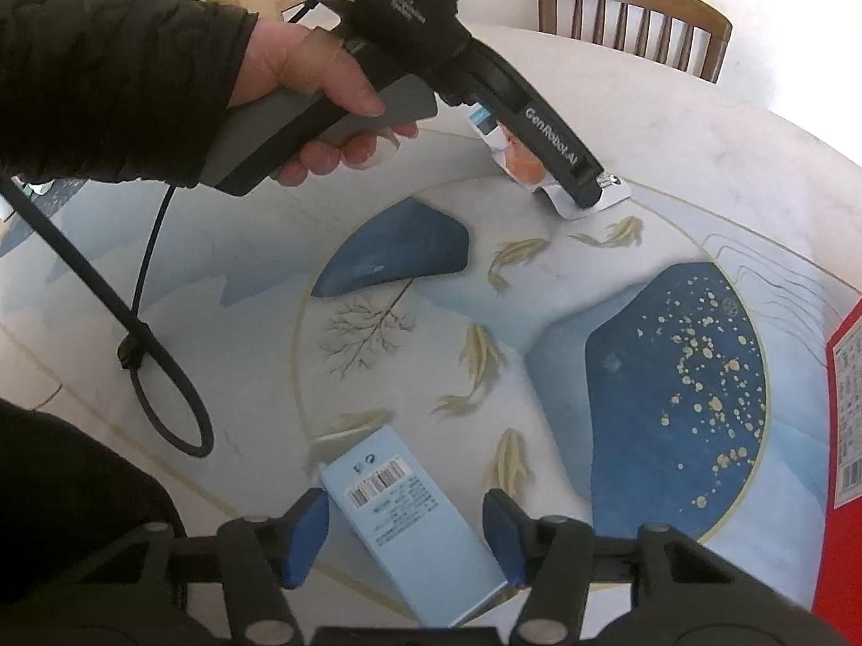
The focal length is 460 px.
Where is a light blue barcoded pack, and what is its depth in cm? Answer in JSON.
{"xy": [443, 571], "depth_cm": 12.5}
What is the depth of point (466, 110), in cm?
32.3
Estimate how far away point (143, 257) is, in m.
0.28
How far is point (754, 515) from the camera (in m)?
0.16
